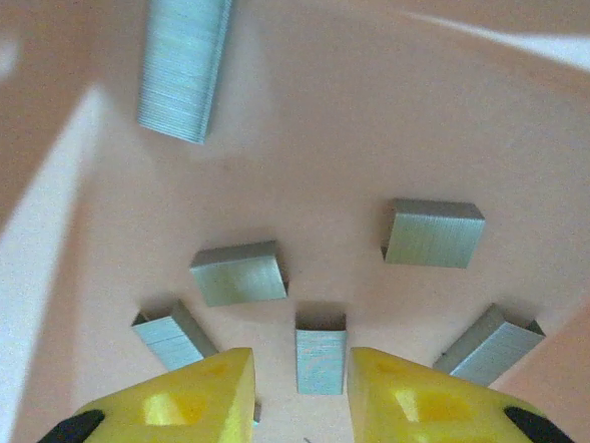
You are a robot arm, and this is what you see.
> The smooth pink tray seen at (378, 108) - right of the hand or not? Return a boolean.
True
